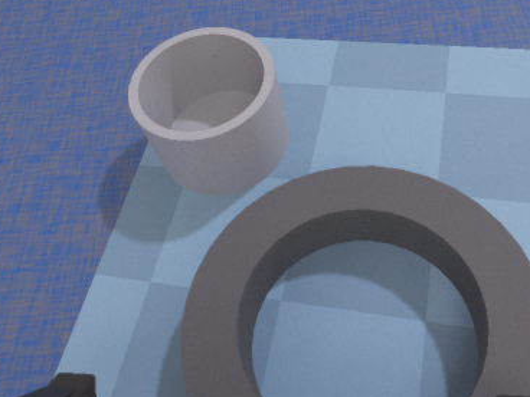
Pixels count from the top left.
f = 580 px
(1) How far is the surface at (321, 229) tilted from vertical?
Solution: 0 deg
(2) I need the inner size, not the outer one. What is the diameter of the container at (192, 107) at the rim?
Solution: 4.9 cm
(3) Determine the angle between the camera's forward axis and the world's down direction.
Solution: 33 deg
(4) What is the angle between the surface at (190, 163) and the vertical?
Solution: 1 deg
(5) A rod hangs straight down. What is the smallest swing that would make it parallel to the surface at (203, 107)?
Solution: 89 deg
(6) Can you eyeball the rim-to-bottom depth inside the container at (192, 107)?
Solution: 3.4 cm
